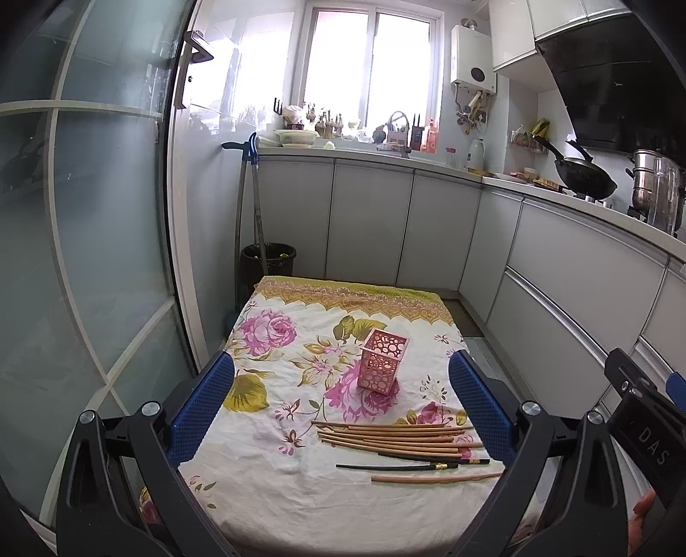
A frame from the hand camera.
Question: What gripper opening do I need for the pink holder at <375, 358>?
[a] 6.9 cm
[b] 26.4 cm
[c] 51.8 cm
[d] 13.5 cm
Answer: a

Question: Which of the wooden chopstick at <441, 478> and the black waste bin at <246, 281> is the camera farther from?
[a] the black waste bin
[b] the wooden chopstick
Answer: a

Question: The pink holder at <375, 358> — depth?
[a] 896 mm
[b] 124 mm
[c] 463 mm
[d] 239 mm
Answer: c

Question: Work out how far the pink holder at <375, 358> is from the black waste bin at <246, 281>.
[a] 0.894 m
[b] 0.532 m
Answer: a

